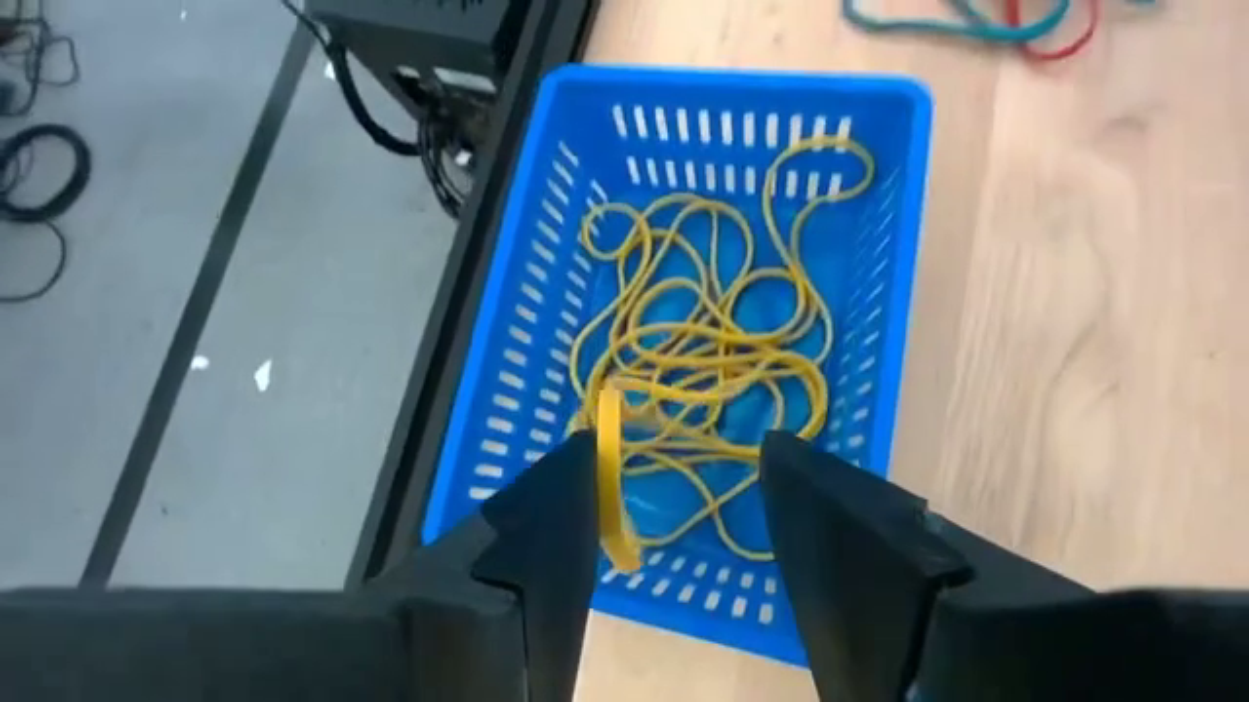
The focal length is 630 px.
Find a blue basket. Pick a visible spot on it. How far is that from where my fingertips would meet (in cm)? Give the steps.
Where the fingertips would meet: pixel (688, 467), depth ≈ 11.0 cm
Blue basket: pixel (527, 351), depth ≈ 19.8 cm
Forward = object depth - fingertip depth = 19.8 - 11.0 = 8.8 cm
Right of the fingertips ≈ -4.2 cm
Down from the fingertips ≈ -2.1 cm
Total distance = √(forward² + right² + down²) = √(8.8² + (-4.2)² + (-2.1)²) = 10.0 cm
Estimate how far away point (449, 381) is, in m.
0.223
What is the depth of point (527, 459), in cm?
20.4
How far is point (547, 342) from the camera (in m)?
0.207
